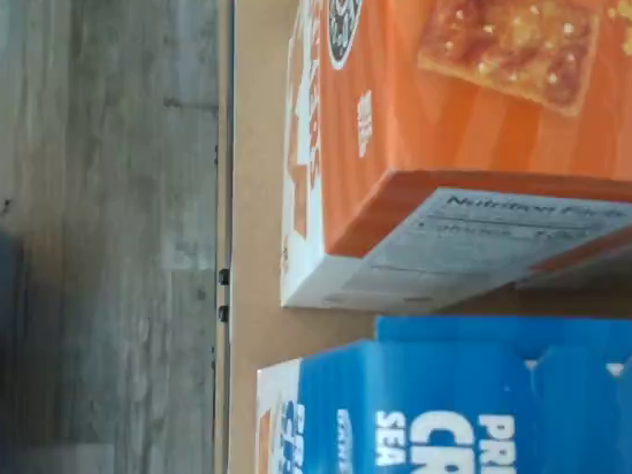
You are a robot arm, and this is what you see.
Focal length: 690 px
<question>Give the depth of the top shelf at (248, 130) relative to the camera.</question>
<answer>13.8 inches</answer>
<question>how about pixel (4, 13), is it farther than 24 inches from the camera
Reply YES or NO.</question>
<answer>YES</answer>
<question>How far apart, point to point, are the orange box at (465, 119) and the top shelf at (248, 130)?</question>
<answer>9.0 inches</answer>
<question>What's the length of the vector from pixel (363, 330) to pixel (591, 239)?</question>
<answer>6.8 inches</answer>
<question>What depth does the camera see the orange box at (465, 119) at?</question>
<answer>5.1 inches</answer>
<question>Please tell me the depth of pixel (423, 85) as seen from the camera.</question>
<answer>5.2 inches</answer>
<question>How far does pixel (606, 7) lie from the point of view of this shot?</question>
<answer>5.5 inches</answer>
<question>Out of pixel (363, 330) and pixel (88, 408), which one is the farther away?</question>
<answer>pixel (88, 408)</answer>
